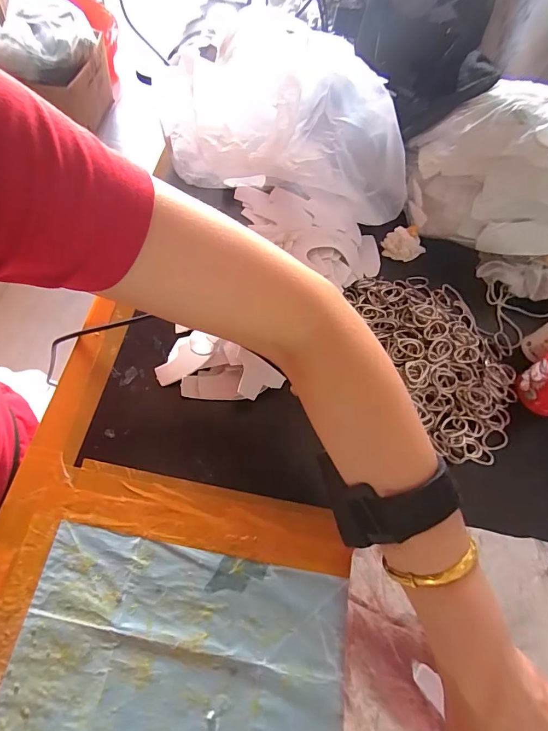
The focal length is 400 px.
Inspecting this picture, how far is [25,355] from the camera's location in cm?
76.1

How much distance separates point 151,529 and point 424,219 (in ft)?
1.48

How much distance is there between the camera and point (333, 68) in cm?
42.4

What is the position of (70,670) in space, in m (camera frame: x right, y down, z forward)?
(-0.153, 0.218, 0.298)

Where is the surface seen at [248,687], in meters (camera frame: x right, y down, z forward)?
(-0.025, 0.232, 0.320)

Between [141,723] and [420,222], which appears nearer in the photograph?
[141,723]

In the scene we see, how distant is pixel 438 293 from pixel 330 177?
0.19m

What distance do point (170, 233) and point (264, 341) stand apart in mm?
88

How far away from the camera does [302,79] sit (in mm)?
444

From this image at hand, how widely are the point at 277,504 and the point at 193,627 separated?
0.371 feet

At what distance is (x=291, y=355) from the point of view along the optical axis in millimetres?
253

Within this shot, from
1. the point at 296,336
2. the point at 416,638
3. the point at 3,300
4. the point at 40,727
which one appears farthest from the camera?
the point at 3,300

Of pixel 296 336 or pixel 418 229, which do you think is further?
pixel 418 229

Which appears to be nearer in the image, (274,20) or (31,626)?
(31,626)

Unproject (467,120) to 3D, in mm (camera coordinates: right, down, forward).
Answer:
(215, -286, 465)

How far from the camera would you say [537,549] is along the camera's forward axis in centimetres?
40.3

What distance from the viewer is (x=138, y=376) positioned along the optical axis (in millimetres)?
390

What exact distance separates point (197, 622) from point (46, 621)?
114 mm

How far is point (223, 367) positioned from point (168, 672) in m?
0.24

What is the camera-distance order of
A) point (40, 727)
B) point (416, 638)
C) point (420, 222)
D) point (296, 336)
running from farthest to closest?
1. point (420, 222)
2. point (416, 638)
3. point (40, 727)
4. point (296, 336)

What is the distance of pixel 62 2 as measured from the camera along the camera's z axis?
1120 mm

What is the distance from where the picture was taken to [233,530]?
35.6 cm

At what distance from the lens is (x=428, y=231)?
0.51 metres
